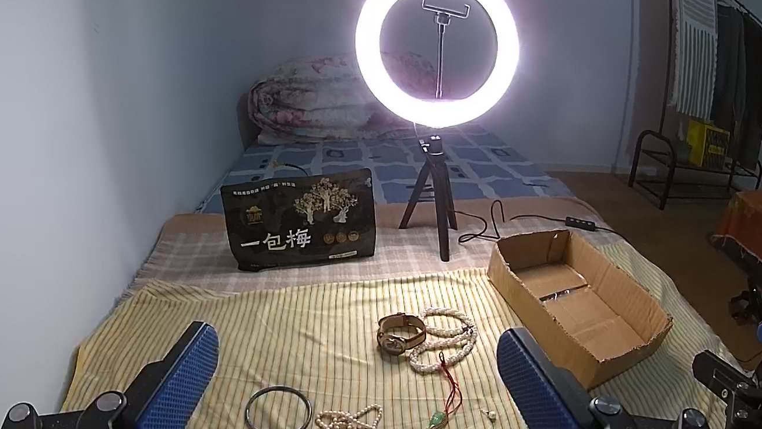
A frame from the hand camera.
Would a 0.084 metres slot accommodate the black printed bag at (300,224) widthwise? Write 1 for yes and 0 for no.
0
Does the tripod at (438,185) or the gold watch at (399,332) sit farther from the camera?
the tripod
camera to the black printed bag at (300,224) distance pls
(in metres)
0.563 metres
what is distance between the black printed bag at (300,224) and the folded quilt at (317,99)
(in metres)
0.815 metres
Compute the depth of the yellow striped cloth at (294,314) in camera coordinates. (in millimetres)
477 millimetres
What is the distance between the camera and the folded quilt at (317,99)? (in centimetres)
123.6 centimetres
